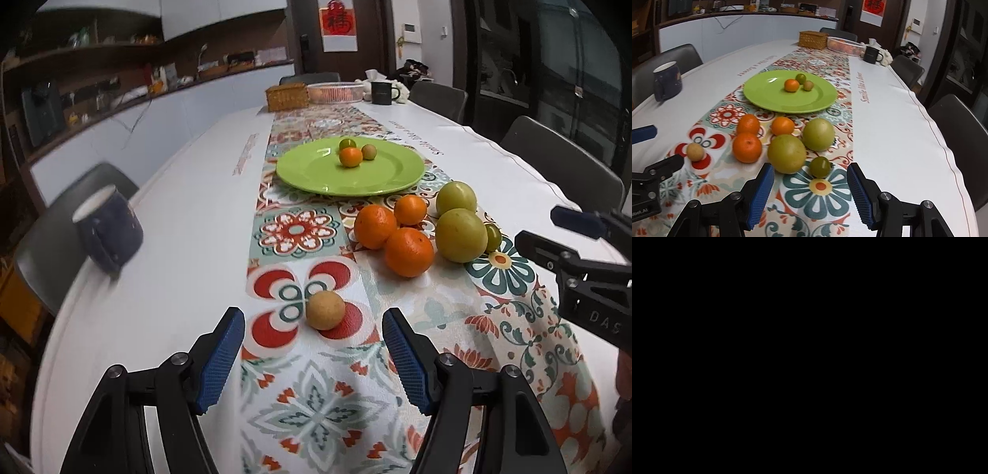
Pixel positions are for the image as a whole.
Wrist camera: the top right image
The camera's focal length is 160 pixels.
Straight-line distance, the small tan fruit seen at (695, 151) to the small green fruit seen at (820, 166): 172 millimeters.
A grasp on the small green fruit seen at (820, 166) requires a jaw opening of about 28 millimeters.
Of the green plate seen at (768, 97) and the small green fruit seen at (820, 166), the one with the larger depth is the green plate.
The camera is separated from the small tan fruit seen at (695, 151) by 169 millimeters.
